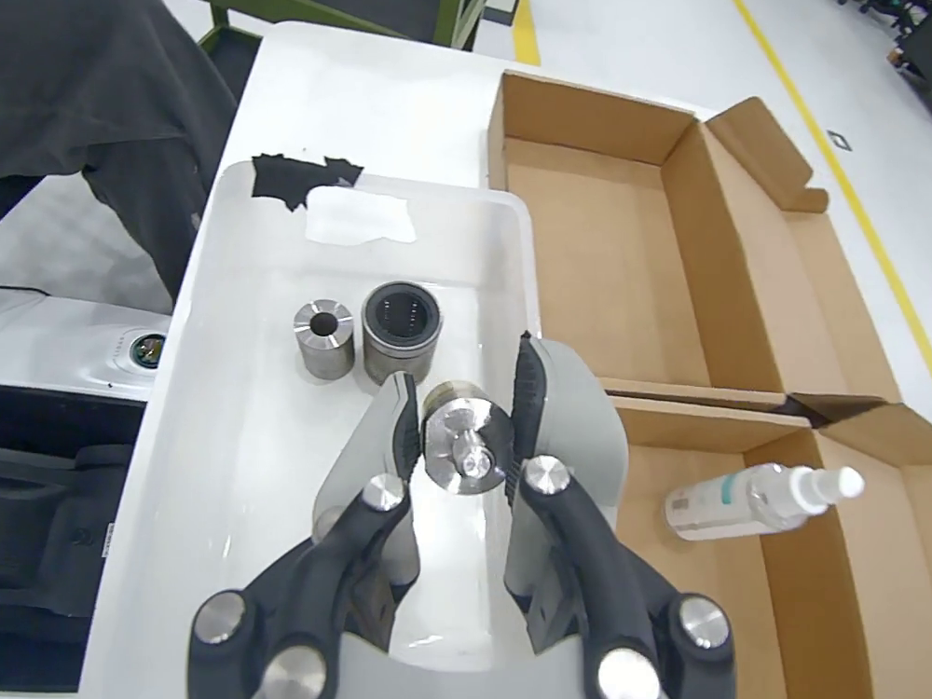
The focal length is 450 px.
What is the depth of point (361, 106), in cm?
45.5
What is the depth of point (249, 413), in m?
0.310
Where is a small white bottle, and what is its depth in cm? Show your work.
Pixel: (768, 497)
Edges: (758, 465), (770, 533)
Size in the image = sqrt((770 - 758)^2 + (533 - 465)^2) = 69 px
Actual size ≈ 4.0 cm
Depth = focal length * actual size / size in the image = 450 * 4.0 / 69 = 26.1 cm
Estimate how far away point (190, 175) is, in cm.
51.9
